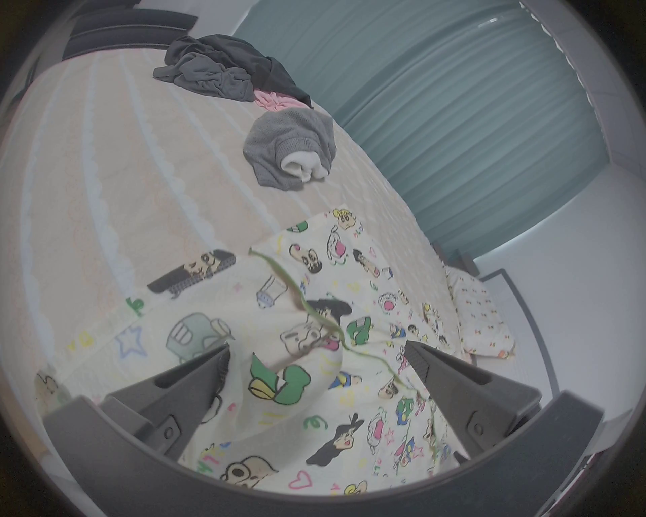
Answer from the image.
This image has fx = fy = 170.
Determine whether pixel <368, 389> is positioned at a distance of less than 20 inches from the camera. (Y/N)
Y

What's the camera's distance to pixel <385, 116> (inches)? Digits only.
41.7

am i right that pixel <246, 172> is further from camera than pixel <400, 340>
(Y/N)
N

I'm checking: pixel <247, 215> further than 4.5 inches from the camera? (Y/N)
Y

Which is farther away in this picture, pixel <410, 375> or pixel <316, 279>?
pixel <410, 375>

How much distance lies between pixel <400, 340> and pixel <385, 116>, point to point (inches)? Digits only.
59.4

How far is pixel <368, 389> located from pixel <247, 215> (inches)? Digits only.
9.3

